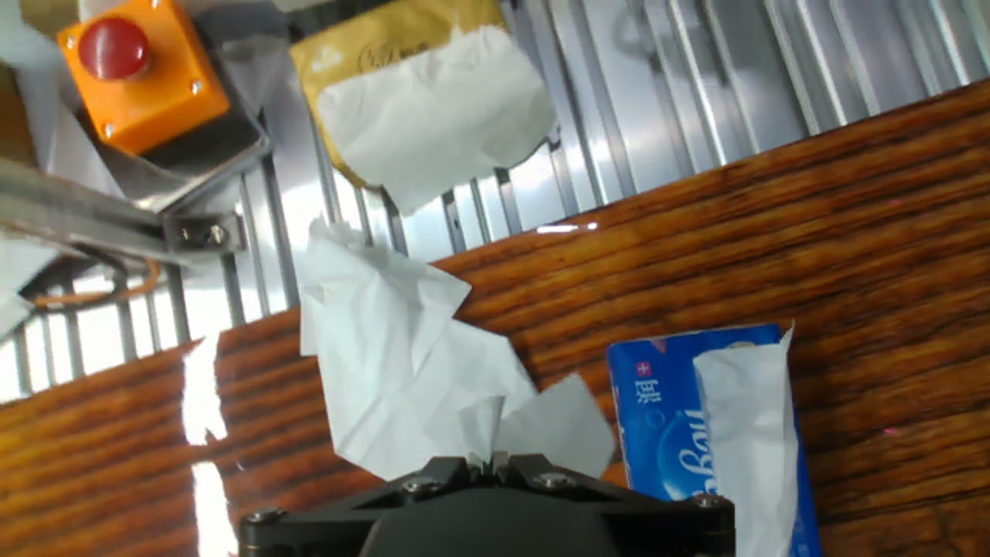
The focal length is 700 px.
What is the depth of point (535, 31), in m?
0.48
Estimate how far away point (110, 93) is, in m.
0.41
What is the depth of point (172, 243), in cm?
45.3
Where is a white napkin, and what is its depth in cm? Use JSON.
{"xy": [744, 381], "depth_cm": 38.4}
